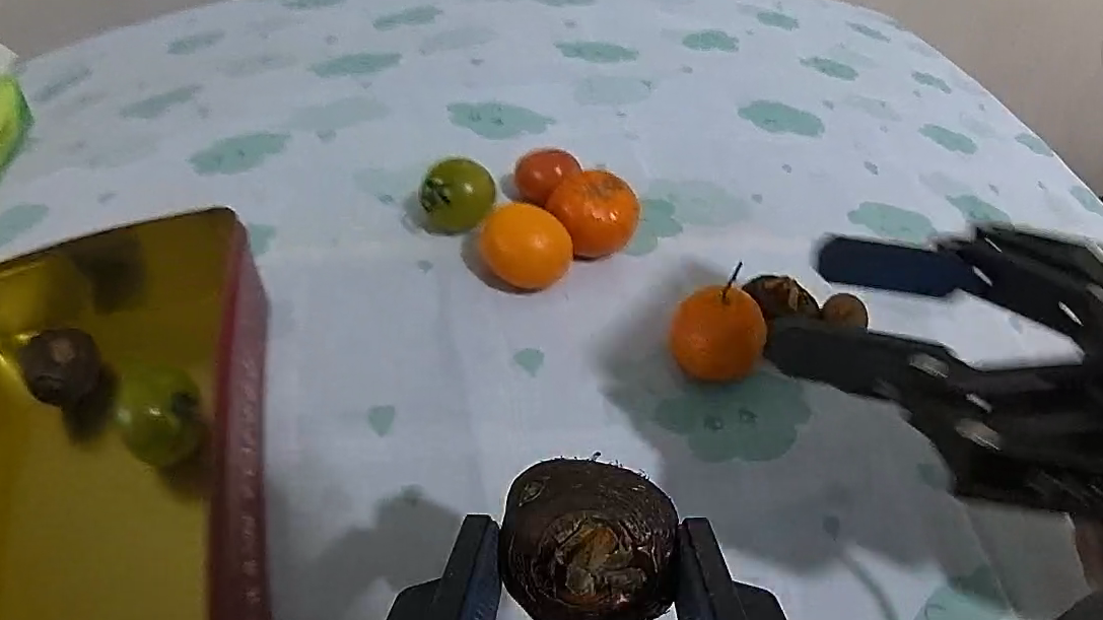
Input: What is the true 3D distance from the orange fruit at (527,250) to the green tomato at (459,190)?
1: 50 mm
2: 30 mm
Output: 1
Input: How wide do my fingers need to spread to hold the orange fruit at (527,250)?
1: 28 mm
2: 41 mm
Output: 2
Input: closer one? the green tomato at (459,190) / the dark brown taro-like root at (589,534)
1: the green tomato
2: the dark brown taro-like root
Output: 2
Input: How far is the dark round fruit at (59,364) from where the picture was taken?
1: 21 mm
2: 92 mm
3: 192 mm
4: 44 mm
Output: 3
